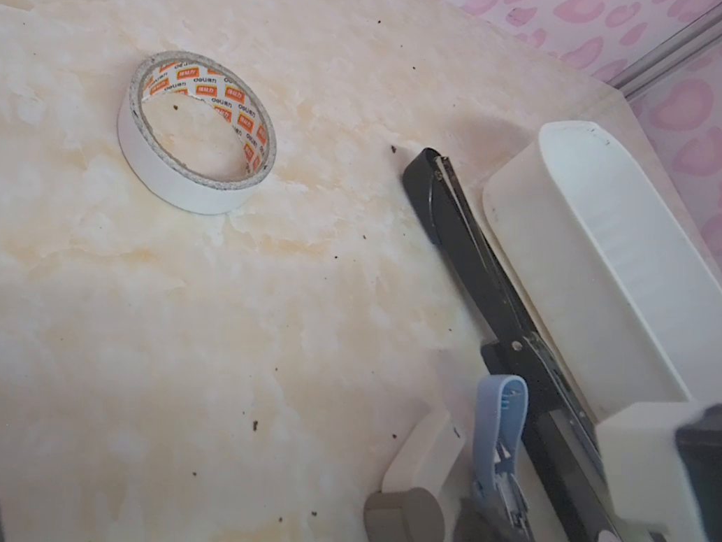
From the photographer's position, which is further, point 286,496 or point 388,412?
point 388,412

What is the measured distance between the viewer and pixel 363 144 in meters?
0.377

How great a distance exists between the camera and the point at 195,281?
233 mm

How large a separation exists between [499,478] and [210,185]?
21.9 centimetres

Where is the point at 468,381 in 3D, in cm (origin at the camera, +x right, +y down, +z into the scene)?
(6.4, 6.7, 34.4)

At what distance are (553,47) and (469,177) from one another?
43.3 centimetres

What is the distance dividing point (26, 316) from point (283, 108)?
22.4 centimetres

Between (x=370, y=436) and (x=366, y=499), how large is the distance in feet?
0.101

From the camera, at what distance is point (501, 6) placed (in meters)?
0.685

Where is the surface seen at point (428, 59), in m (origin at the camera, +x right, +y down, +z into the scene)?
(0.061, -0.199, 0.507)

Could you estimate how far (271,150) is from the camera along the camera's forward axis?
272 millimetres

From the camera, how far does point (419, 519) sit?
23.7cm

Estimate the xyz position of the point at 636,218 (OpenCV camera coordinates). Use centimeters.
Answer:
(23.4, -4.6, 51.3)

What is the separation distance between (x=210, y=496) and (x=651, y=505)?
0.151 m

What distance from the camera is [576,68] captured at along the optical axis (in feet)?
2.744

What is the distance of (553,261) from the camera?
40.4 centimetres

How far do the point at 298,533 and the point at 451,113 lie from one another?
1.257 feet

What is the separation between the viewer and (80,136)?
218mm

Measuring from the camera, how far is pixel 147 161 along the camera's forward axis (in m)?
0.224

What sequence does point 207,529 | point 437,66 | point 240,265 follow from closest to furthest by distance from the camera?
point 207,529, point 240,265, point 437,66

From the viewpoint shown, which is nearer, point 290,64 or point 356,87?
point 290,64

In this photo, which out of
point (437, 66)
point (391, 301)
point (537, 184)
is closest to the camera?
point (391, 301)

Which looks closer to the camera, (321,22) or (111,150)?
(111,150)
